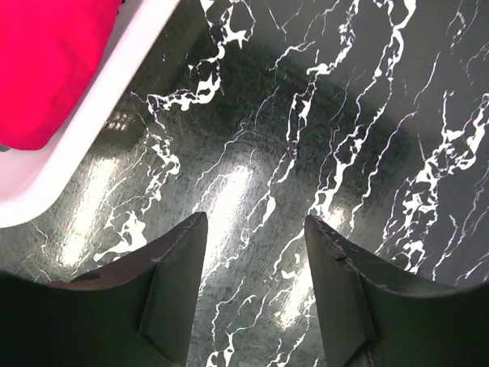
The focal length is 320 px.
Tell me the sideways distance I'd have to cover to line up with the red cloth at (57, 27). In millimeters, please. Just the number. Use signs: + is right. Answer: -133
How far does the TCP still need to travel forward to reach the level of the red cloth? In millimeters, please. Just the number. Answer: 127
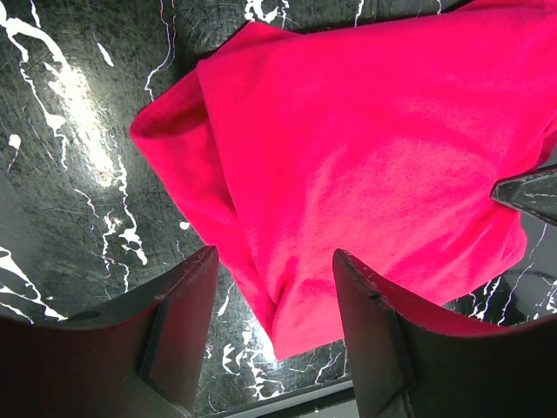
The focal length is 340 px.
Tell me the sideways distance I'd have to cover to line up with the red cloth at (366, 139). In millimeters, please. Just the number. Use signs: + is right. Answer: 48
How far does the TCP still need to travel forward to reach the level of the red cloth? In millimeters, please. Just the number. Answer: 67
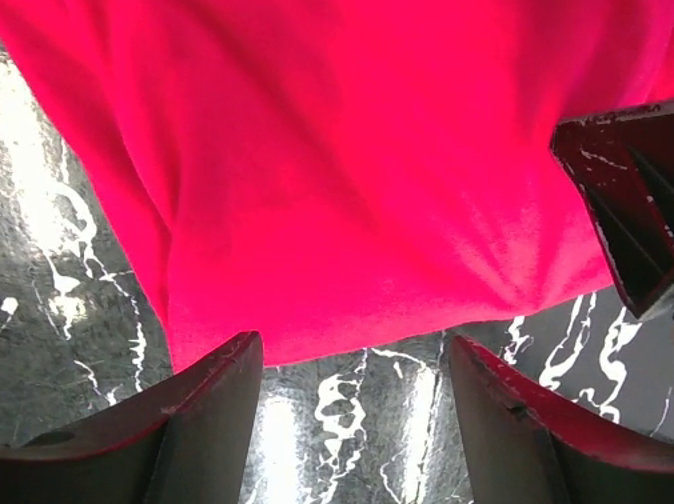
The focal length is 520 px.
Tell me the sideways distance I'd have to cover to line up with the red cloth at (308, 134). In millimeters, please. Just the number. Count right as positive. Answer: -15
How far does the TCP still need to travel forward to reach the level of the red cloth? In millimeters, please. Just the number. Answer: 59
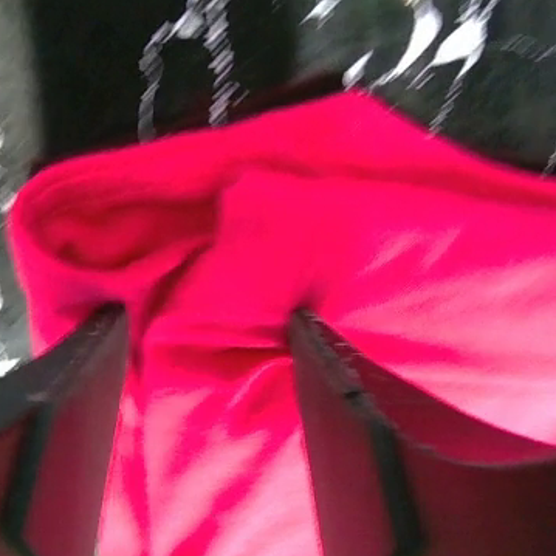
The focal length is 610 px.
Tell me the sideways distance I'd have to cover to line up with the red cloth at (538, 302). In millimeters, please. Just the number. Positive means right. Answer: 91
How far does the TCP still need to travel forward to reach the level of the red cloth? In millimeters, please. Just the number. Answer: 14
